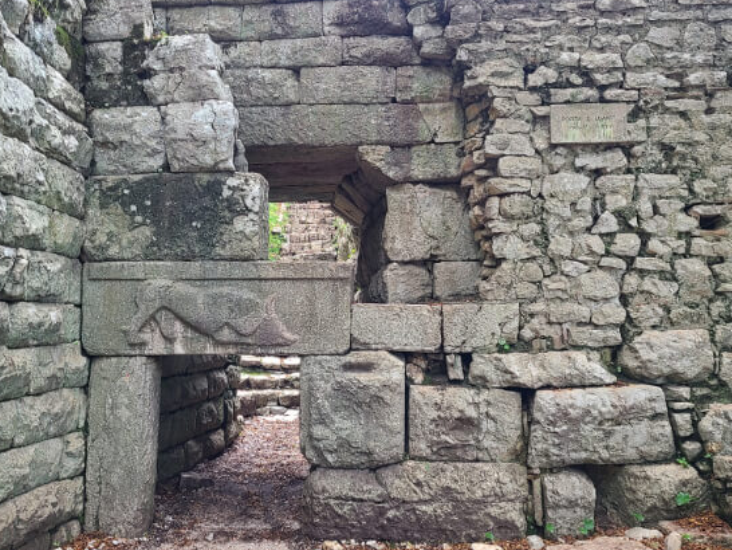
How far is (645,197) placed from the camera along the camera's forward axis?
4.71m

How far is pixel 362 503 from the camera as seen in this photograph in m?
4.47

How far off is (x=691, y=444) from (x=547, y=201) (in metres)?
1.89

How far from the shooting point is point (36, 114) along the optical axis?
12.3ft

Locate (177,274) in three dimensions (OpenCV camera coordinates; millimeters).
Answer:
(-1314, -6, 4426)

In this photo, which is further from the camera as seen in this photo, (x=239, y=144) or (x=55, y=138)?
(x=239, y=144)

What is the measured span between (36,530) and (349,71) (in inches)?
150

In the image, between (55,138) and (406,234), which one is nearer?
(55,138)

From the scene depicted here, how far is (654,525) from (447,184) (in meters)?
2.75

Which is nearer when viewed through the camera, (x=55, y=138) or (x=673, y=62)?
(x=55, y=138)

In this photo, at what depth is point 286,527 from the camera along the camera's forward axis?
188 inches

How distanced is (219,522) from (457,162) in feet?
10.8

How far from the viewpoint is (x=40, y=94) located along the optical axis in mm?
3851

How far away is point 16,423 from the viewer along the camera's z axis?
3.55 m

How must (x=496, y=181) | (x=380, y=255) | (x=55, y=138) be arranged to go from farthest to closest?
(x=380, y=255) > (x=496, y=181) > (x=55, y=138)

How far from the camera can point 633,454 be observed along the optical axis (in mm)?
4514

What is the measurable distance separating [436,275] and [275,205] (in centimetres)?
1121

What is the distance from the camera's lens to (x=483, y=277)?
4887 mm

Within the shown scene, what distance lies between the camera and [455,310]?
4.63 metres

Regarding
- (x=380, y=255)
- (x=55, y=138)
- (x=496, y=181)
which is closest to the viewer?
(x=55, y=138)

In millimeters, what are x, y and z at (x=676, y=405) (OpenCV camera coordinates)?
(2103, 883, 4597)

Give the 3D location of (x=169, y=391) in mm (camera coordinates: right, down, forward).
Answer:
(-1760, 1034, 5722)

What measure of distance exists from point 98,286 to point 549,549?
3389mm
